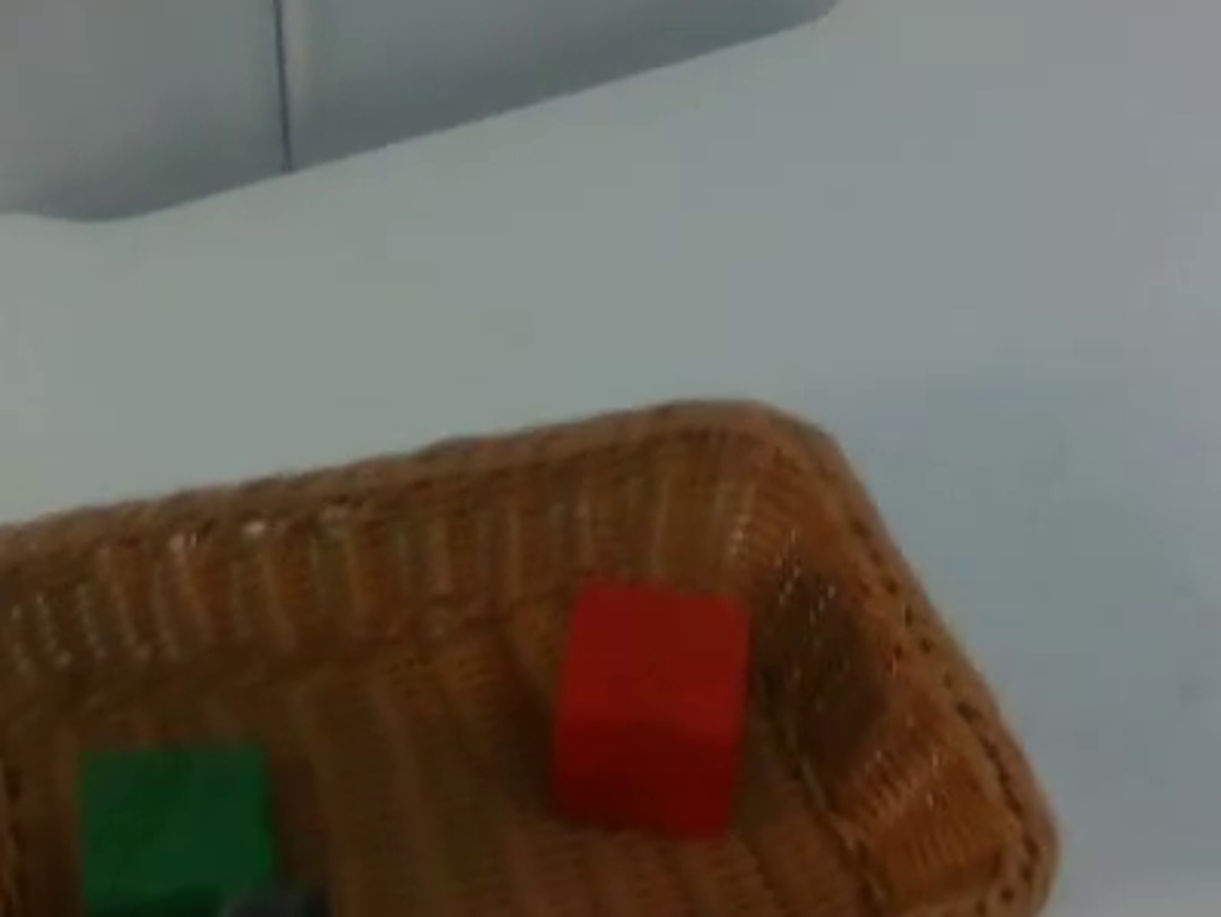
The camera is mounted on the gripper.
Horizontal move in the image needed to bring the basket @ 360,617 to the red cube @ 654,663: right.
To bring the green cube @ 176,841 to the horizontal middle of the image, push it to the right.
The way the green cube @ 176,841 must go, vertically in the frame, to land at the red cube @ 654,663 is up.
